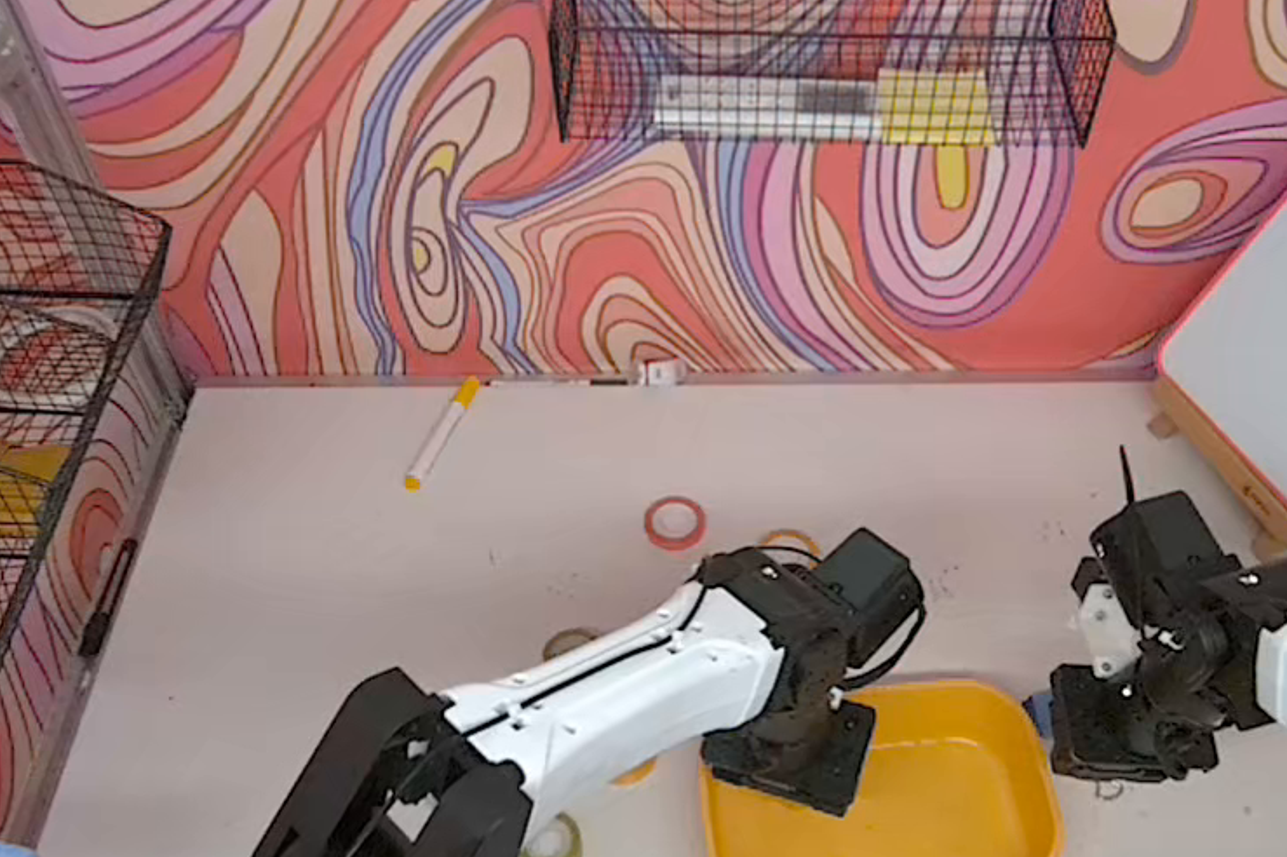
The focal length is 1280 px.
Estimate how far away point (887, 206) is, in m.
1.128
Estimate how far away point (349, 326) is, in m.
1.213
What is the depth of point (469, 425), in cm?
119.1
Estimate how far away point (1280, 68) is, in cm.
102.8
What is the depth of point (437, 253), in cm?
116.0
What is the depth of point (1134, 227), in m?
1.148
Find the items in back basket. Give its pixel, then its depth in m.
(695, 103), 0.833 m
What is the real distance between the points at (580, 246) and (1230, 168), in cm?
57.1
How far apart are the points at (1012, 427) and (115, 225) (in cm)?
76.5
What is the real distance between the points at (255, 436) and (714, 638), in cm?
79.1
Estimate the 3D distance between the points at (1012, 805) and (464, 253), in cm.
67.3
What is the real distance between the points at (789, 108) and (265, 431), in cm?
67.9
